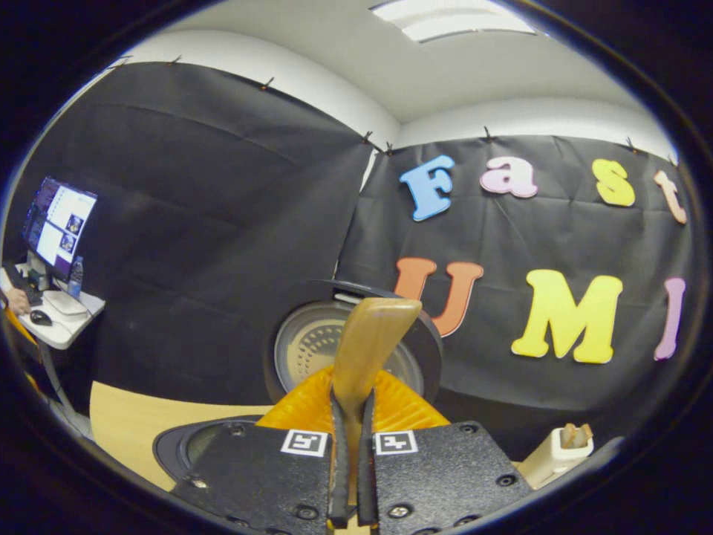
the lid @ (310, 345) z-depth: 9.0 inches.
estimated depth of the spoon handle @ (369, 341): 3.5 inches.
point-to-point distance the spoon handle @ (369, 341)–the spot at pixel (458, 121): 81.4 inches.
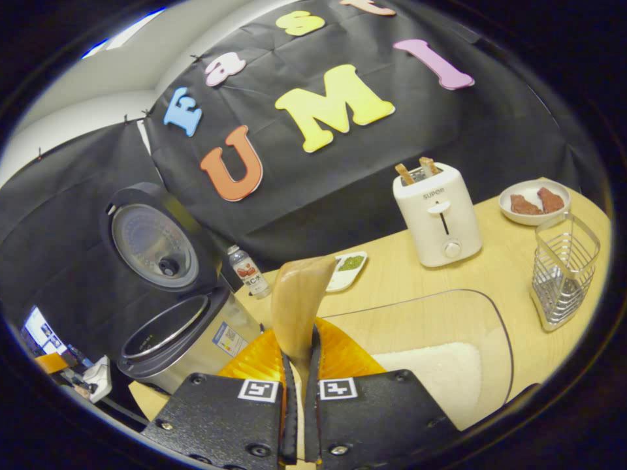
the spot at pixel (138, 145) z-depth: 29.7 inches.
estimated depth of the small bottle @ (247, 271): 21.2 inches.
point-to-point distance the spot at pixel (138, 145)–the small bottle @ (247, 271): 42.6 inches.
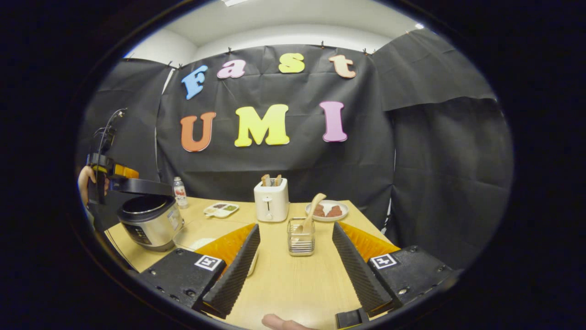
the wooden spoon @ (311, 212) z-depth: 15.8 inches.
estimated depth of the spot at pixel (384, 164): 34.0 inches.
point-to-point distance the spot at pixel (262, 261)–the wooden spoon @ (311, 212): 8.3 inches.
